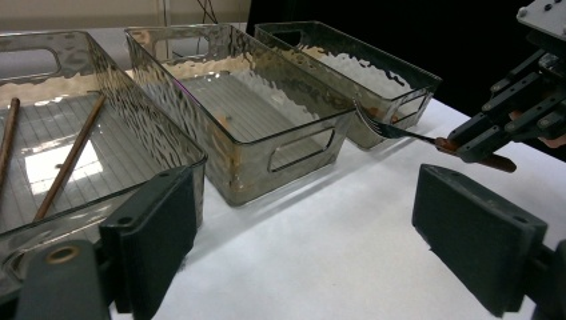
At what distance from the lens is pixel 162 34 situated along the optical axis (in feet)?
1.25

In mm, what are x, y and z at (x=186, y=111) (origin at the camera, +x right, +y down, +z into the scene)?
(-93, -47, 277)

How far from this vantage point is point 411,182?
0.35 metres

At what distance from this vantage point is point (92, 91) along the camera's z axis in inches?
14.20

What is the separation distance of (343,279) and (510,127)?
0.19 metres

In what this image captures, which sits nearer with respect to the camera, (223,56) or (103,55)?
(103,55)

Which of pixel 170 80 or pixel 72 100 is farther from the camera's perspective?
pixel 72 100

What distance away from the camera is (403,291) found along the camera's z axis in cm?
23.5

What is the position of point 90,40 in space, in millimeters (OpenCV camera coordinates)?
(-215, -133, 320)

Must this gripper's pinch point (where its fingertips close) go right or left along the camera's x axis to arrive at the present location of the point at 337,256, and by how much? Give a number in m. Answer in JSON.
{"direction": "right", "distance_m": 0.037}

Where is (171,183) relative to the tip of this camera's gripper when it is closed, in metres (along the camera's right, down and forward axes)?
(-0.042, -0.001, -0.031)

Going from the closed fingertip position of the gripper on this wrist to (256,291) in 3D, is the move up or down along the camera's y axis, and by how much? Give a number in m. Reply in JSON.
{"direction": "down", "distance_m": 0.090}

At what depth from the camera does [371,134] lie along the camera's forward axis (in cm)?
36.2

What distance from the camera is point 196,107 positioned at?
0.26 meters

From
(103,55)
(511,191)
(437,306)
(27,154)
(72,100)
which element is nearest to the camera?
(437,306)

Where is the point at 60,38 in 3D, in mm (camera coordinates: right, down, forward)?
(-241, -133, 311)

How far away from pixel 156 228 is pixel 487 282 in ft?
0.27

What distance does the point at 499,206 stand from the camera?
69 mm

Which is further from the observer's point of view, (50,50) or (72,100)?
(72,100)

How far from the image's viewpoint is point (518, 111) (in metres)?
0.27

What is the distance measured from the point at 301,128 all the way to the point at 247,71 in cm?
22.7

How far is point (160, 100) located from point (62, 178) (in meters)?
0.12

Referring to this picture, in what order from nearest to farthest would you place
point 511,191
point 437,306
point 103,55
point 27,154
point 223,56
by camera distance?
point 437,306
point 27,154
point 103,55
point 511,191
point 223,56

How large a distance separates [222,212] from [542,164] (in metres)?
0.48

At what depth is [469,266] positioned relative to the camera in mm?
74

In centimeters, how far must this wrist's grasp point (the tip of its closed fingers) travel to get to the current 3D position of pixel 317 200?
18.7

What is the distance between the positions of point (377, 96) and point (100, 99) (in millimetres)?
326
